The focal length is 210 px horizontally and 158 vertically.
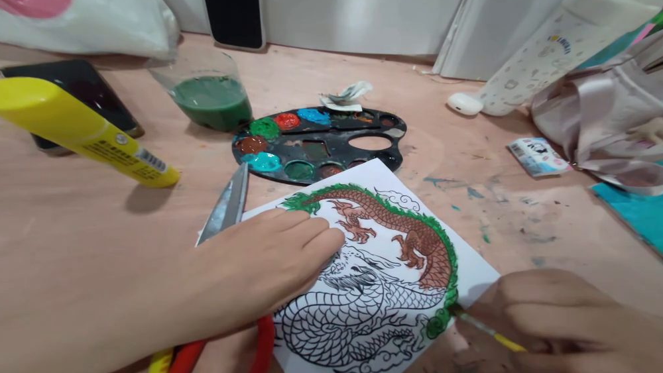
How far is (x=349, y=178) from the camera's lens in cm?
22.5

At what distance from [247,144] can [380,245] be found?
0.639 ft

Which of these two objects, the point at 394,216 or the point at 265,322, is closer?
the point at 265,322

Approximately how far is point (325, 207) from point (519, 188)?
25.9 centimetres

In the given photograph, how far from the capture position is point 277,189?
21.8 centimetres

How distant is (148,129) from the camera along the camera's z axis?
0.237 meters

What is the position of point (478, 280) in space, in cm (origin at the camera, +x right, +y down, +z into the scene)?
(13.8, 11.7, 18.8)

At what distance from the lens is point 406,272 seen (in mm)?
185

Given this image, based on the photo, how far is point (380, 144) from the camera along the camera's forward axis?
266 millimetres

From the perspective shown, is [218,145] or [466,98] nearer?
[218,145]

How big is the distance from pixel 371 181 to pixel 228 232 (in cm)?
14.7

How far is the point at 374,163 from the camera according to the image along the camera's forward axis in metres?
0.239

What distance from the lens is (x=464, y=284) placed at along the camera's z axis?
0.185 meters

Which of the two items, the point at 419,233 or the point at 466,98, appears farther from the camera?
the point at 466,98

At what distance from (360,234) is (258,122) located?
7.97 inches

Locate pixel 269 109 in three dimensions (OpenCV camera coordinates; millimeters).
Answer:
(-79, -132, 277)

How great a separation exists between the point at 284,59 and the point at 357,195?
321 millimetres

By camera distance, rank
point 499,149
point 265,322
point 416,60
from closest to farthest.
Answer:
point 265,322 → point 499,149 → point 416,60

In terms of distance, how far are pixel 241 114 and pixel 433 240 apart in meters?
0.270

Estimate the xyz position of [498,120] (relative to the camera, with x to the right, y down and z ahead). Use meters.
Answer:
(0.279, -0.147, 0.333)

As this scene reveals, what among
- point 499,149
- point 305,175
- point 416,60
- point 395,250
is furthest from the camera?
point 416,60

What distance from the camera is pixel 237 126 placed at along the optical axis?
0.247 meters

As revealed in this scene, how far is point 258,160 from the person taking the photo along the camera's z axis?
224 mm
